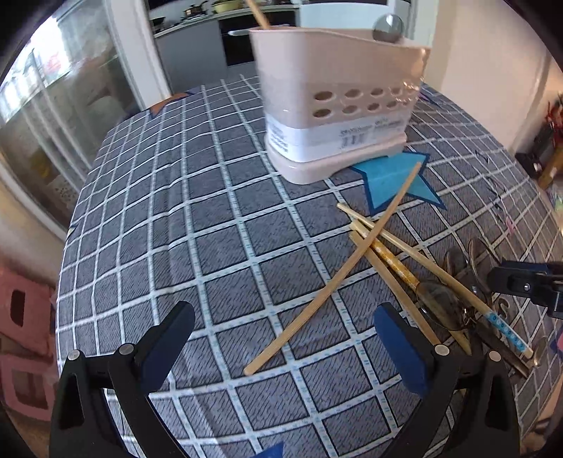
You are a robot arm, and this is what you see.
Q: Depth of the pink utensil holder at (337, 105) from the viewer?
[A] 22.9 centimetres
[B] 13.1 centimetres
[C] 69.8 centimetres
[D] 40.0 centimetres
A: [B]
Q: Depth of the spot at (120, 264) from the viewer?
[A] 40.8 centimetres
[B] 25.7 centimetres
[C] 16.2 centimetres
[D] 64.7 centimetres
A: [C]
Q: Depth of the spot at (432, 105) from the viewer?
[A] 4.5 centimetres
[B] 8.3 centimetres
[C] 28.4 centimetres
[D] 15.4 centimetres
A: [C]
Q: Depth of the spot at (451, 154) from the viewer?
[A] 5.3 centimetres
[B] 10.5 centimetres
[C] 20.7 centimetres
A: [C]
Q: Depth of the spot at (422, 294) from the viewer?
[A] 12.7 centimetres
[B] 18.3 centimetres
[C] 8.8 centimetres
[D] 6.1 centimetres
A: [A]
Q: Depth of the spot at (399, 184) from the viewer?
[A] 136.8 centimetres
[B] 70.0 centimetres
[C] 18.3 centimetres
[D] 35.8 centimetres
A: [C]
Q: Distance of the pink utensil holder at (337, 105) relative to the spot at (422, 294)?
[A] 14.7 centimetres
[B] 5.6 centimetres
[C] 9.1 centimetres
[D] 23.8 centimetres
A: [A]
